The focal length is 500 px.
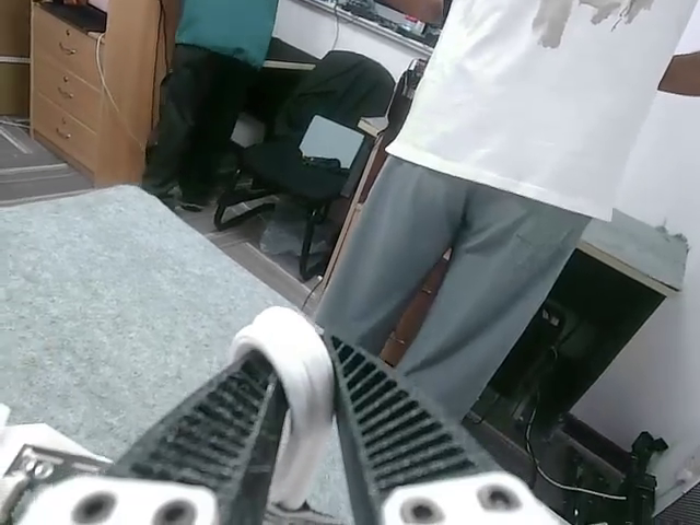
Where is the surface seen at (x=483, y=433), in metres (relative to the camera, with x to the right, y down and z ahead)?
(0.434, 0.544, 1.532)

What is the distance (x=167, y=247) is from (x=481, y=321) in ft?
1.802

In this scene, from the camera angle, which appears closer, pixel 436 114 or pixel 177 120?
pixel 436 114

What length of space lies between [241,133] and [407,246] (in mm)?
1403

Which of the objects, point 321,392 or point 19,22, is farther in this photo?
point 19,22

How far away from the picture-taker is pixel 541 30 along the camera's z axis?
0.657 m

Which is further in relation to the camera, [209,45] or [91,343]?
[209,45]

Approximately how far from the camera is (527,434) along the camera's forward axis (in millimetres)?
1569

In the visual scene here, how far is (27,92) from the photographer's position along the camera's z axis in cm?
210.7

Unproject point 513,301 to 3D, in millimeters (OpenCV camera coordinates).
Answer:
(298, 78, 867)

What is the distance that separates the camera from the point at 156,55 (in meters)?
1.784

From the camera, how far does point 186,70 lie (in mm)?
1696

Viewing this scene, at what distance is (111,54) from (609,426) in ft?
6.851

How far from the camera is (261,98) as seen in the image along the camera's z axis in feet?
6.634

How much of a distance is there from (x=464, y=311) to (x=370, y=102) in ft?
3.754

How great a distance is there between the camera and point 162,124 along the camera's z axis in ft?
6.023

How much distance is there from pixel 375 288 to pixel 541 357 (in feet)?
2.933

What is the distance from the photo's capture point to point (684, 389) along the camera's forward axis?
4.798ft

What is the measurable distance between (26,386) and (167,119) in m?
1.524

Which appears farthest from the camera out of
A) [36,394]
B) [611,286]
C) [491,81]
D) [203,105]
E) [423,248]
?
[203,105]

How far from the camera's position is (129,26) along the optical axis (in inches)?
66.32

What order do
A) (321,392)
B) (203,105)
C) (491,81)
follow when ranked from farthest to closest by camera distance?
1. (203,105)
2. (491,81)
3. (321,392)

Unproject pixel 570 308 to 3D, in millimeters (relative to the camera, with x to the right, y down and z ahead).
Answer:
(674, 155, 1476)
